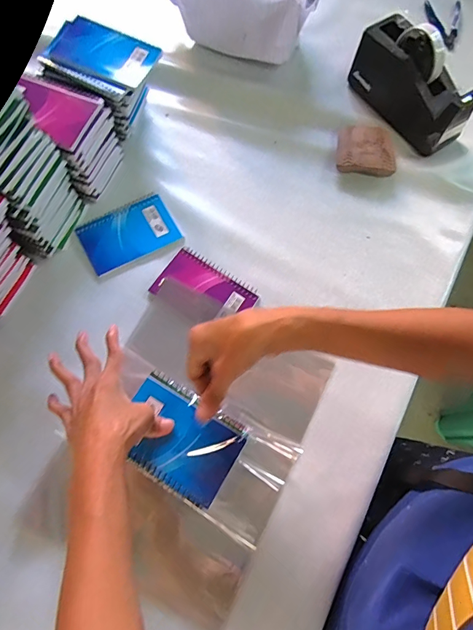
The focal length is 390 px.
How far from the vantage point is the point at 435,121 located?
23.67 inches

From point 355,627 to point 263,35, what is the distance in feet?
2.650

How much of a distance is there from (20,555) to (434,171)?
791 millimetres

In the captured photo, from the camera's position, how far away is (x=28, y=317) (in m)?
0.524

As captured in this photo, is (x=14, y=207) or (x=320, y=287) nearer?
(x=14, y=207)

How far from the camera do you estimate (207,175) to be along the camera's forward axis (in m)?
0.612

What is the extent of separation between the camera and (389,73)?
0.611m

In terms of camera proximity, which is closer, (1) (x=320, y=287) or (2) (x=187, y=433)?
(2) (x=187, y=433)

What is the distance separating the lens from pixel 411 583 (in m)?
0.320

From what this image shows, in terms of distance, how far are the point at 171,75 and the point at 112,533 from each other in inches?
27.00

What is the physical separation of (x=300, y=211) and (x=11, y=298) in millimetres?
436

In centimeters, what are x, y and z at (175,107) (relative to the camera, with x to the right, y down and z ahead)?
(-10.3, -35.3, 66.0)

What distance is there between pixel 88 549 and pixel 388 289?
480 millimetres

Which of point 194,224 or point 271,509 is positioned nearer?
point 271,509

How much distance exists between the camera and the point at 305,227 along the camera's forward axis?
1.945 ft

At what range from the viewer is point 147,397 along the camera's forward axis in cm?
43.7

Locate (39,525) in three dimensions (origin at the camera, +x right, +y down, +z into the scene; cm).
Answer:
(-22.0, 23.6, 43.5)

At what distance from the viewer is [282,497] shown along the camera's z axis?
46.4cm

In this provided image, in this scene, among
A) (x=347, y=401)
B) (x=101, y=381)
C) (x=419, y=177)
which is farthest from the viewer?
(x=419, y=177)

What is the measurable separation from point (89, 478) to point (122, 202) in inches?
16.13

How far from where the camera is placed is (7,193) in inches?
17.27

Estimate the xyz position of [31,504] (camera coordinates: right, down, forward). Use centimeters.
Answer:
(-23.2, 21.4, 43.8)

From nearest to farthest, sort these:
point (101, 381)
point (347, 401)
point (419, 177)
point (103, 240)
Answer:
point (101, 381)
point (347, 401)
point (103, 240)
point (419, 177)
